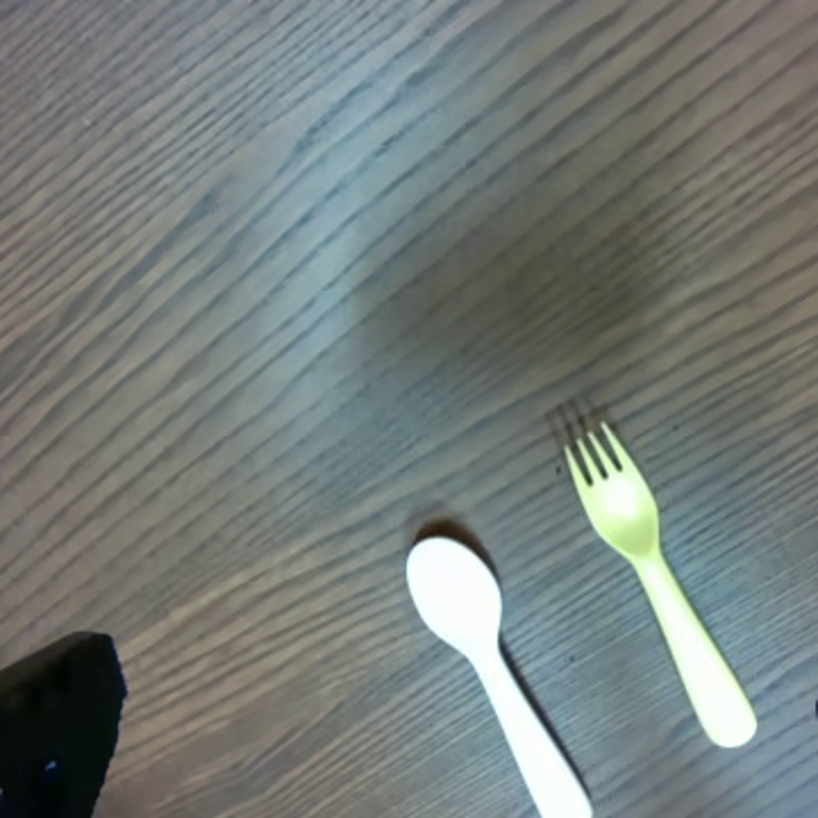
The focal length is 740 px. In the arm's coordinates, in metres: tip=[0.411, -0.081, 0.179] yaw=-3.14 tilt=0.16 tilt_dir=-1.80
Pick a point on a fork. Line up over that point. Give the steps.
Fork: at (614, 491)
Going straight down, the gripper lands at: (444, 364)
Gap right in the picture ≈ 0.064 m
Gap up in the picture ≈ -0.047 m
Picture right, in the arm's axes = (cos(yaw), sin(yaw)) = (cos(-3.14), sin(-3.14)) = (-1.000, -0.002)
Picture up, in the arm's axes = (-sin(yaw), cos(yaw)) = (0.002, -1.000)
Move = gap right · picture right + gap up · picture up = 0.064 · (-1.000, -0.002) + (-0.047) · (0.002, -1.000) = (-0.064, 0.047) m
Target = tip + move = (0.411, -0.081) + (-0.064, 0.047) = (0.347, -0.034) m
Distance to move = √((-0.064)² + 0.047²) = 0.079 m
Already lined up (within 0.02 m)? 0.079 ≥ 0.02, so no
